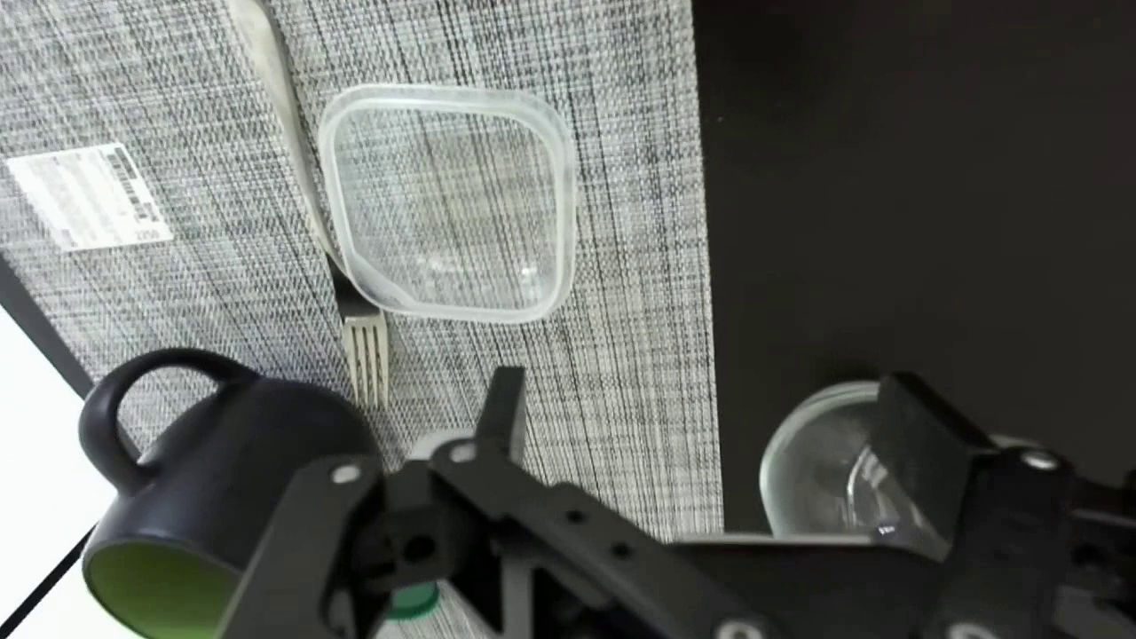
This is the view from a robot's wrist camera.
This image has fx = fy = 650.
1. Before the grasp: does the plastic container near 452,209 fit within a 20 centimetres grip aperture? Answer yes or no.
yes
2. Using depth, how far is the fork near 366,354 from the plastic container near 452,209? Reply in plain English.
It comes to 9.1 centimetres.
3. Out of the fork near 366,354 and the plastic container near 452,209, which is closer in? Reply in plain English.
The plastic container is the nearer one.
